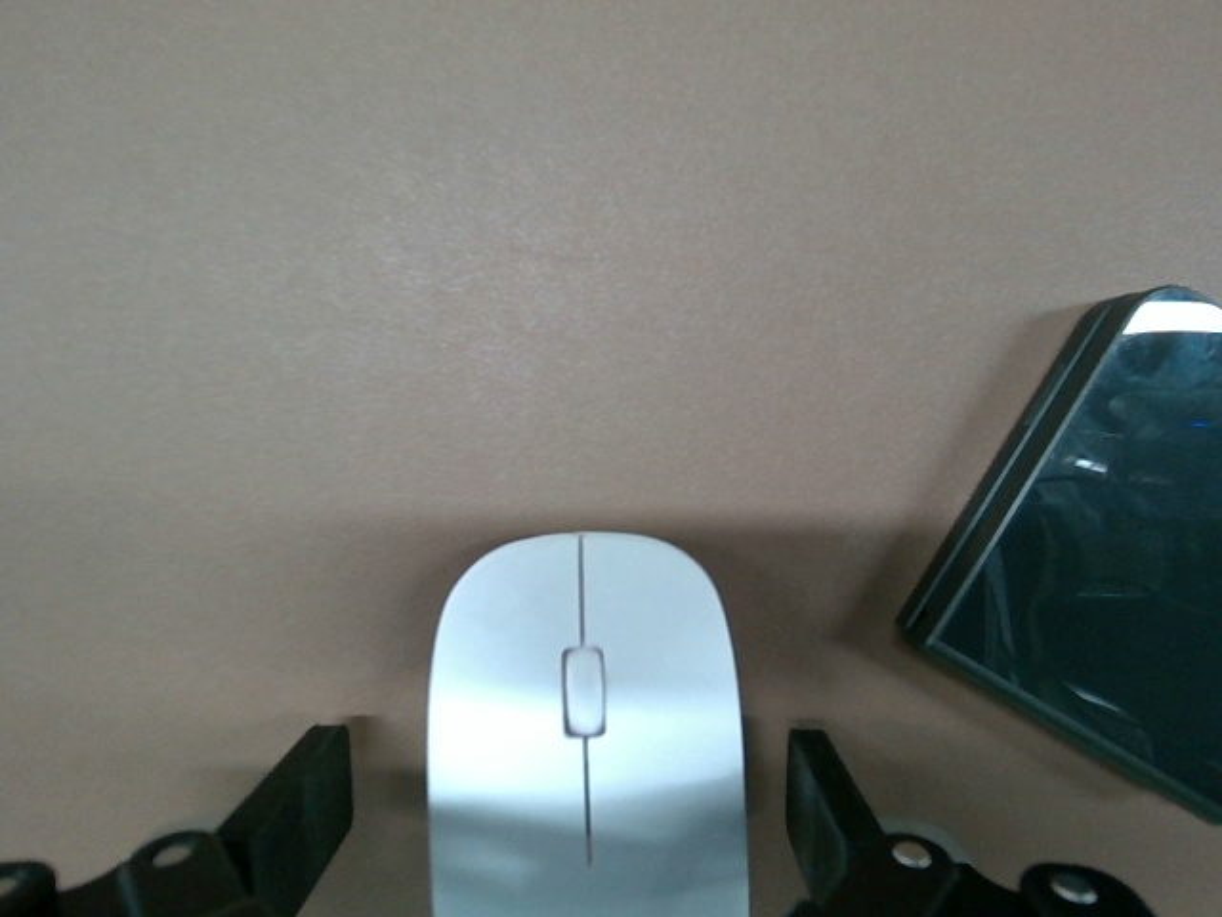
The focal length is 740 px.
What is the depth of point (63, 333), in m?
0.14
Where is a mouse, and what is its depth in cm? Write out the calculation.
Position in the image: (583, 772)
Edges: (428, 725), (741, 725)
Size in the image = 741 - 428 = 313 px
Physical size ~ 5.7 cm
Depth = focal length * physical size / size in the image = 740 * 5.7 / 313 = 13.5 cm
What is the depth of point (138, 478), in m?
0.15
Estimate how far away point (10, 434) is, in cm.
14.6
